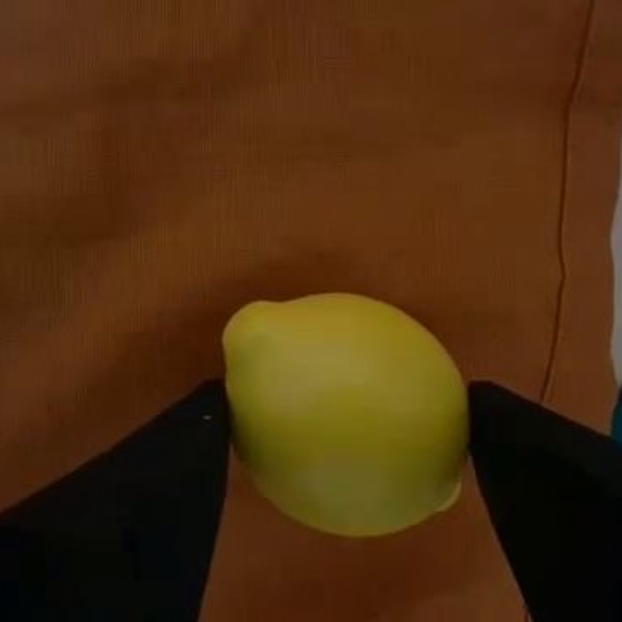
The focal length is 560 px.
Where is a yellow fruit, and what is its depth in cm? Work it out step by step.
Location: (348, 396)
Endpoints: (338, 294), (357, 534)
Size in pixels = √((357 - 338)² + (534 - 294)²) = 241 px
True size ≈ 4.4 cm
Depth = focal length · true size / size in pixels = 560 · 4.4 / 241 = 10.2 cm
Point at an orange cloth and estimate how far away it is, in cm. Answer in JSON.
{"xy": [50, 173], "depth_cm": 10.5}
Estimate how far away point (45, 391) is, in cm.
10.9
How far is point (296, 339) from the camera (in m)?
0.096
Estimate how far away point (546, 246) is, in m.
0.131
